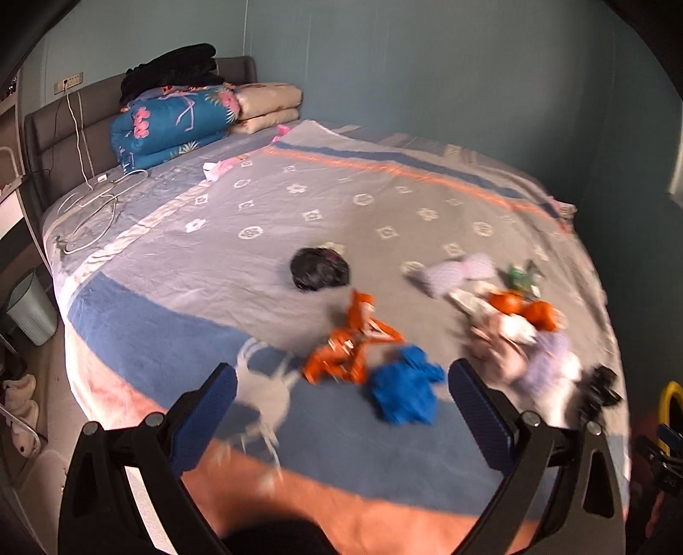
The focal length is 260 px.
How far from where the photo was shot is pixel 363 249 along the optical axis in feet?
1.51

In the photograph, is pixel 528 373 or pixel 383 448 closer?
pixel 383 448

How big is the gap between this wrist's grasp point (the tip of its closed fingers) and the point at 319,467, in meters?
0.14

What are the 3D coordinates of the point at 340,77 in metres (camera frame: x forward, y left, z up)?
(1.376, 0.009, 1.473)

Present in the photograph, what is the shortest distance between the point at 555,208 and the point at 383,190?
583 mm

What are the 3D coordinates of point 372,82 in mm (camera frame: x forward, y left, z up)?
(1325, -197, 1375)

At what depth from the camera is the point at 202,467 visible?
177 millimetres

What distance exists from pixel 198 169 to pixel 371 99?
1256 millimetres

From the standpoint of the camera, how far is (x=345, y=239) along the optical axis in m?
0.48

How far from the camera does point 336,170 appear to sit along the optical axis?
69.2 cm

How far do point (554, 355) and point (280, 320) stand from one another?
37.6cm

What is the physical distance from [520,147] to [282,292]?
1648 mm

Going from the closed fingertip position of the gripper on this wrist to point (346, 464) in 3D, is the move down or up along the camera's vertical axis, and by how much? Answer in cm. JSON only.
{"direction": "down", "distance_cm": 12.3}

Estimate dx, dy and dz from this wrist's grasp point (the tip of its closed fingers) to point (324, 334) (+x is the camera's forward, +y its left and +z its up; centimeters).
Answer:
(19.3, 2.2, -1.9)

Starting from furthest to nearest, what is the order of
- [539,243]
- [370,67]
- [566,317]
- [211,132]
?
[370,67], [211,132], [539,243], [566,317]

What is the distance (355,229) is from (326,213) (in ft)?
0.26

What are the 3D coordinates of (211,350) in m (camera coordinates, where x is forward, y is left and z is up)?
(0.283, 0.158, -0.072)

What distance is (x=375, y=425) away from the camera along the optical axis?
0.24 metres

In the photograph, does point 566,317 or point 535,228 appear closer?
point 566,317

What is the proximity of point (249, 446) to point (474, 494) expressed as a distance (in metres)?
0.23

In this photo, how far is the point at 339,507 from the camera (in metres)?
0.16

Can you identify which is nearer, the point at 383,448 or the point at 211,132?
the point at 383,448

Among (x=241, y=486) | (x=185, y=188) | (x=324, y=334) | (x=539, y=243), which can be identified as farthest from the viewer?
(x=185, y=188)

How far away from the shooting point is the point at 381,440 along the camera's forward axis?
8.86 inches

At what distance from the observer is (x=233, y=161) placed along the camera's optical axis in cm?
70.6

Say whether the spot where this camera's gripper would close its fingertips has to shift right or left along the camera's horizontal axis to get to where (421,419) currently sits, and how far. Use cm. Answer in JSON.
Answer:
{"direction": "right", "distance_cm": 7.8}

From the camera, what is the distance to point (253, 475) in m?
0.18
